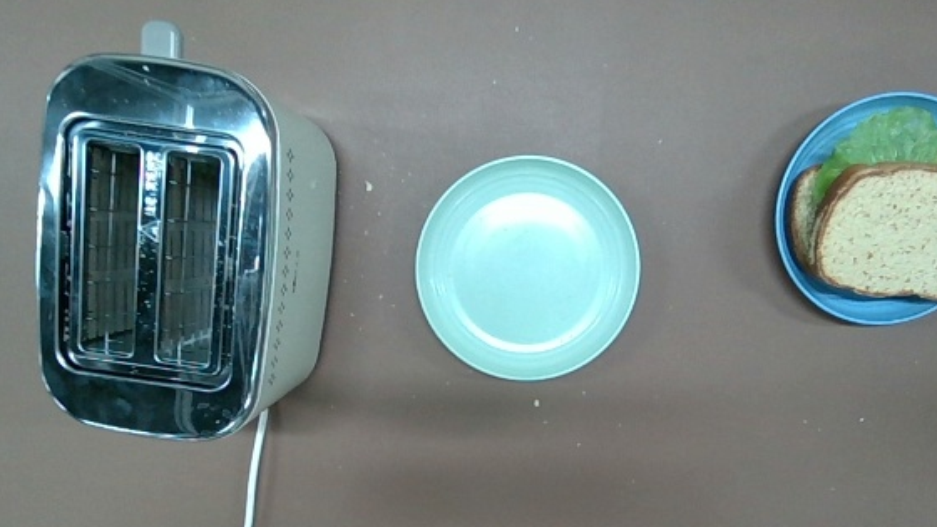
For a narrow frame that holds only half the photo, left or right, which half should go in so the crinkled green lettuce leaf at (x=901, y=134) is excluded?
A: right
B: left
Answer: B
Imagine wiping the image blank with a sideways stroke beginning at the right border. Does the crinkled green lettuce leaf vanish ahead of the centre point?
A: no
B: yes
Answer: B
